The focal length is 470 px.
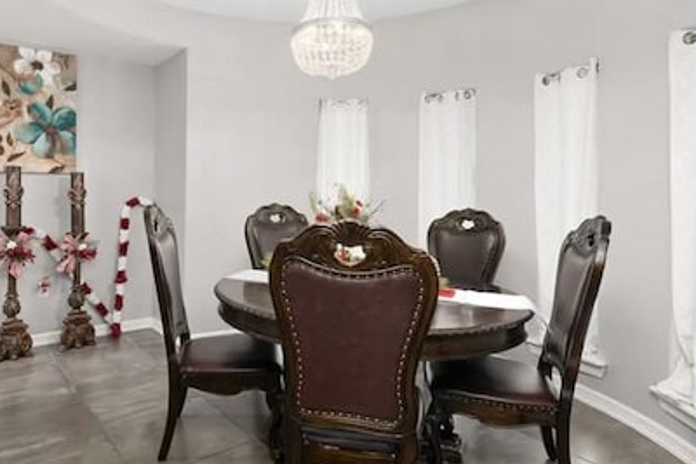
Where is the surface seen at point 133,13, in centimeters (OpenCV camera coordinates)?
(-166, -170, 329)

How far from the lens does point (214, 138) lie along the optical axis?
388cm

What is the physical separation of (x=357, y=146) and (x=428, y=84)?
32.0 inches

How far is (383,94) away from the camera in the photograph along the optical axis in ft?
13.9

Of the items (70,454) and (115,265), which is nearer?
(70,454)

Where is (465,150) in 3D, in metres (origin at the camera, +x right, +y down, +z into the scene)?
(0.89, -0.66, 3.86)

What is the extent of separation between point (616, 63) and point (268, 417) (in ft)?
9.28

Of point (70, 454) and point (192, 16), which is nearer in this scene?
point (70, 454)

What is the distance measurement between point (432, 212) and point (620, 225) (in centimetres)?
139

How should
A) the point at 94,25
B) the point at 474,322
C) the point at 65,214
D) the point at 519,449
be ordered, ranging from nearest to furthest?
the point at 474,322
the point at 519,449
the point at 94,25
the point at 65,214

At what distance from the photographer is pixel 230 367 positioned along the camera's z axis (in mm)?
2150

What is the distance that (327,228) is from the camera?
1.45 meters

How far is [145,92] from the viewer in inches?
161

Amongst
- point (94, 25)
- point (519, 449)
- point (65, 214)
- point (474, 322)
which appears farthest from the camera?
point (65, 214)

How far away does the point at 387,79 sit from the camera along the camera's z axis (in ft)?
13.8

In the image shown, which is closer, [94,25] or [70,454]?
[70,454]

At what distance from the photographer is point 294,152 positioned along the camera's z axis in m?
4.29

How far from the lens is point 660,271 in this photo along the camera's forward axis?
111 inches

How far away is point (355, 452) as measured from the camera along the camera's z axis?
5.31 feet

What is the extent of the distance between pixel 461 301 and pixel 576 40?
6.30 feet

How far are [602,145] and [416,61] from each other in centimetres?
166

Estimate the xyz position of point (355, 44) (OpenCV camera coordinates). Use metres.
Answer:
(0.03, -1.07, 2.63)

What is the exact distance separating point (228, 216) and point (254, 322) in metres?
2.24
